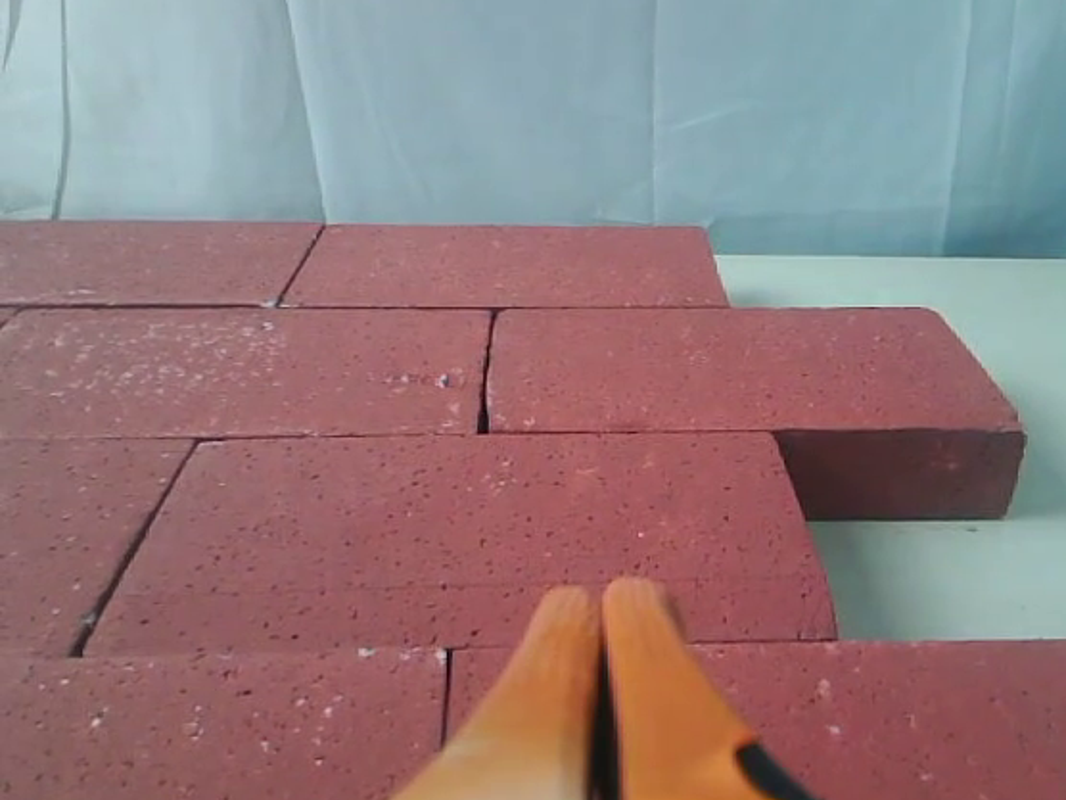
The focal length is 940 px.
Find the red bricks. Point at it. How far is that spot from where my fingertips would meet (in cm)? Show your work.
Where the fingertips would meet: pixel (605, 655), depth ≈ 12.0 cm
Red bricks: pixel (461, 532), depth ≈ 34.1 cm
Forward = object depth - fingertip depth = 34.1 - 12.0 = 22.1 cm
Right of the fingertips ≈ -5.3 cm
Down from the fingertips ≈ 1.4 cm
Straight-line distance = sqrt(forward^2 + right^2 + down^2) = sqrt(22.1^2 + (-5.3)^2 + 1.4^2) = 22.8 cm
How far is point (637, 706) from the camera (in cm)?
8.7
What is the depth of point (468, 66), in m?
0.649
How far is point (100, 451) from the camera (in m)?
0.377
